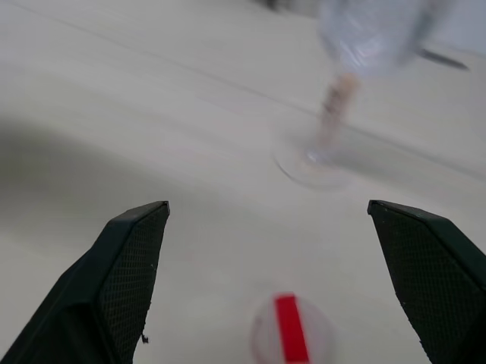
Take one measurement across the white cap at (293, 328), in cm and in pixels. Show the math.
Actual span ≈ 4.0 cm
Edge pixels: (253, 328), (329, 328)
Apparent span = 329 - 253 = 76 px
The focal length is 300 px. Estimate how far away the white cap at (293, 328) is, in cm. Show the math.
Distance = focal length * actual span / apparent span = 300 * 4.0 / 76 = 15.8 cm
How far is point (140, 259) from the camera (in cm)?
7.6
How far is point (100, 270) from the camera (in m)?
0.061
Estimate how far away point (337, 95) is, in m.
0.217
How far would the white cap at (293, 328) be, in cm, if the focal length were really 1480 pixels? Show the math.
Distance = focal length * actual span / apparent span = 1480 * 4.0 / 76 = 77.9 cm
